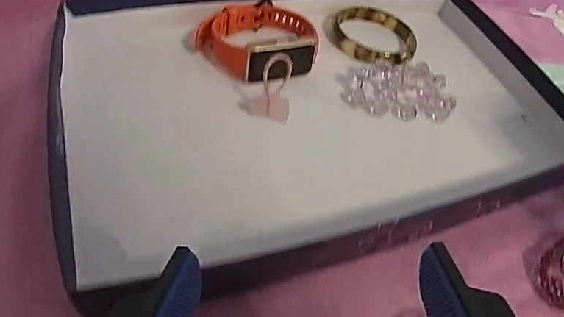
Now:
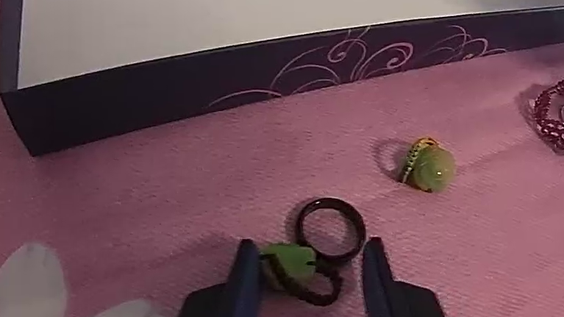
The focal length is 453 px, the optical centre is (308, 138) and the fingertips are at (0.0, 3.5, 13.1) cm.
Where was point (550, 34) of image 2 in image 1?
[558, 179]
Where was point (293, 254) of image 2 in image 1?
out of view
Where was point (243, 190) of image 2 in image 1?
out of view
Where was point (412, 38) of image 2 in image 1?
[432, 217]
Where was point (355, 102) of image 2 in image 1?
[380, 273]
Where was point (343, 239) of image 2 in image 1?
out of view
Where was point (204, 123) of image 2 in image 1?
[250, 298]
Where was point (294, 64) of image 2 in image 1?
[329, 253]
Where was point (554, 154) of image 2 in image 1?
[551, 311]
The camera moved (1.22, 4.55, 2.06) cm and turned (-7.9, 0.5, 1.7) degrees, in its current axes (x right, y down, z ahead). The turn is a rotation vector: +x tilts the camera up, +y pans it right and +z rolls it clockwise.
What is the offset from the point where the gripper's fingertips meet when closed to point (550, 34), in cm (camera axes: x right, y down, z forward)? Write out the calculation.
In image 1: (558, 179)
Lens distortion: too large to triangulate
Depth by eye ≈ 21.9 cm
Right of the camera ≈ 13.3 cm
Down from the camera ≈ -5.7 cm
Offset = (right, down, depth) − fingertips = (13.3, -5.7, 21.9) − (0.0, 3.5, 13.1) = (13.3, -9.2, 8.8) cm
If I closed now, would that point be between the fingertips? no
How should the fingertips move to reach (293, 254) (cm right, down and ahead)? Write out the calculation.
In image 1: out of view, so can't triangulate
Depth by eye ≈ 12.5 cm
Right of the camera = (x − centre x) × depth ÷ focal length = (293 − 308) × 12.5 ÷ 453 = -0.4 cm
Down from the camera = (y − centre y) × depth ÷ focal length = (254 − 138) × 12.5 ÷ 453 = 3.2 cm
Offset = (right, down, depth) − fingertips = (-0.4, 3.2, 12.5) − (0.0, 3.5, 13.1) = (-0.4, -0.3, -0.6) cm
If I closed now, would that point be between the fingertips? yes
